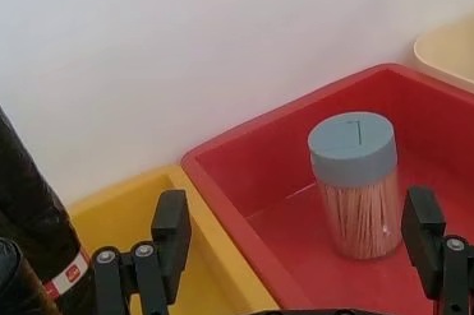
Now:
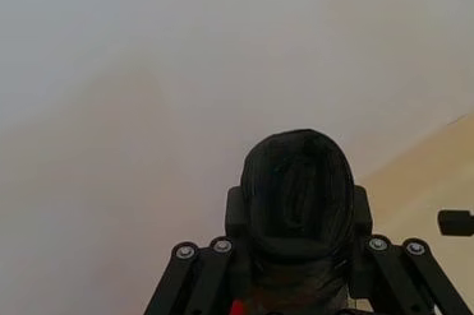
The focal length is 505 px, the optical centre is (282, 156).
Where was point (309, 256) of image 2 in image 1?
moved
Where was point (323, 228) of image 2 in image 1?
moved
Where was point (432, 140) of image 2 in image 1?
out of view
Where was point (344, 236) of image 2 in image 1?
moved
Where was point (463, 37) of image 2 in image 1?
out of view
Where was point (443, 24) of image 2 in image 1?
out of view
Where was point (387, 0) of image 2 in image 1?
out of view
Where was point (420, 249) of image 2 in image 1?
on the gripper
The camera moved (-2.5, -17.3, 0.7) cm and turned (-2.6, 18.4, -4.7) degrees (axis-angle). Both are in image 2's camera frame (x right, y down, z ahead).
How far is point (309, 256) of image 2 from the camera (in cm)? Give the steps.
Same point in image 1: it moved, so can't triangulate
Depth ≈ 15.5 cm
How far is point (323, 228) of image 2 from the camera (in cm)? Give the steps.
Same point in image 1: it moved, so can't triangulate
Depth ≈ 16.0 cm
